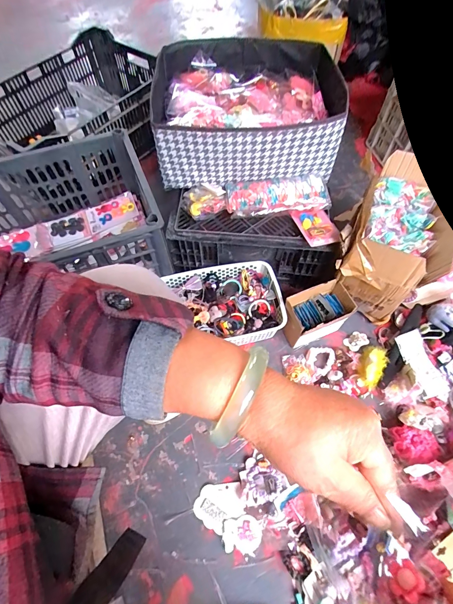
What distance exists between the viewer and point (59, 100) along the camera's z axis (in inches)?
47.77

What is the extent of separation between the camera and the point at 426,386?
0.706 meters

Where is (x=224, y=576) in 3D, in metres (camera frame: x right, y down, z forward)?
(-0.004, 0.511, 0.574)

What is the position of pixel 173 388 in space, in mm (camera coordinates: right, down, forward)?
(-35, 57, 203)

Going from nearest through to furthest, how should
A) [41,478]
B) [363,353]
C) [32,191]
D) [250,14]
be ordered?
[41,478] → [363,353] → [32,191] → [250,14]

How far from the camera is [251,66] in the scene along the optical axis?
0.793 meters

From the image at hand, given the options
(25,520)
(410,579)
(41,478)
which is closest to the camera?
(410,579)

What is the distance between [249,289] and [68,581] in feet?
2.027

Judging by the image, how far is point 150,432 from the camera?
0.689 m

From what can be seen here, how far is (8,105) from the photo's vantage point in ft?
3.577

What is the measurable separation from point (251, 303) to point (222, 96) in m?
0.479

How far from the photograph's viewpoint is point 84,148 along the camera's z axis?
780mm

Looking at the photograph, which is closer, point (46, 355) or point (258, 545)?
point (46, 355)

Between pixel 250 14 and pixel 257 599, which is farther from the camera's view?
pixel 250 14

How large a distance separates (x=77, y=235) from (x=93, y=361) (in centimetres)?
77.6

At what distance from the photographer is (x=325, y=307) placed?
2.425 feet

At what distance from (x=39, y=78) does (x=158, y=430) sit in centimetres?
126.2

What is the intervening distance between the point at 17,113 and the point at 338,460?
1469 mm

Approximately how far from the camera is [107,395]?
21.1 cm

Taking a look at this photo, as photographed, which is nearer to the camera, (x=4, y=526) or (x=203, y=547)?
(x=4, y=526)

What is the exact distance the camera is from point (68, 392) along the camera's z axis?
223 millimetres

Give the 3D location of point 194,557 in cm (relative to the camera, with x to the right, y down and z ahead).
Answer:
(-6.0, 48.4, 58.5)

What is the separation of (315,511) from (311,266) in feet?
1.722
